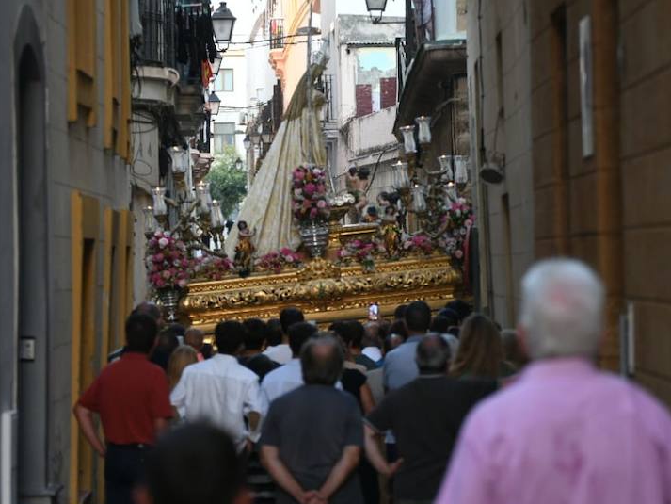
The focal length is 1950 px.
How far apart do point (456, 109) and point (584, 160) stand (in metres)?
19.4

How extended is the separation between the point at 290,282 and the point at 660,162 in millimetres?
15348

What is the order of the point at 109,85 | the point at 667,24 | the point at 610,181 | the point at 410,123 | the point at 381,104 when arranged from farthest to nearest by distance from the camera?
the point at 381,104
the point at 410,123
the point at 109,85
the point at 610,181
the point at 667,24

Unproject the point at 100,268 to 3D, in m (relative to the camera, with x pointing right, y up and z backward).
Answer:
(-1.95, -0.14, -16.18)

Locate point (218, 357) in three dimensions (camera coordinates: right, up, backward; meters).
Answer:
(-0.71, -0.64, -11.91)

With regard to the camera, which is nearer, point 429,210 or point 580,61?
point 580,61

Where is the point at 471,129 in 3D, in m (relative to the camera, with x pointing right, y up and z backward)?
(1.62, 1.46, -23.24)

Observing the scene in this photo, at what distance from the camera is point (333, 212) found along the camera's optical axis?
993 inches

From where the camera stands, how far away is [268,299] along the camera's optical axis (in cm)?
2373

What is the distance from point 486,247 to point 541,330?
52.6 feet

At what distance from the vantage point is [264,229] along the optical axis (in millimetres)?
27082

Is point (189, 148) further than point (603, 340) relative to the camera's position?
Yes

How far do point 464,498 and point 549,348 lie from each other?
1.40 feet

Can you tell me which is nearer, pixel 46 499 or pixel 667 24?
pixel 667 24

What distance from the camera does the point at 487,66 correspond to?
19585 mm

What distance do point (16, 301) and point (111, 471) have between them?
1220mm

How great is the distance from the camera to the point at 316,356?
9.89m

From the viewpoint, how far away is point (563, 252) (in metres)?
12.6

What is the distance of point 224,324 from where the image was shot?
1240 cm

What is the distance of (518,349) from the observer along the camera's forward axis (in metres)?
11.4

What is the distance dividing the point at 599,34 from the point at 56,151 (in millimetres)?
4280

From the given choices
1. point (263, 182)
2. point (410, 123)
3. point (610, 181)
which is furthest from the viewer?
point (410, 123)

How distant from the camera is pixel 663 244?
8.73 metres
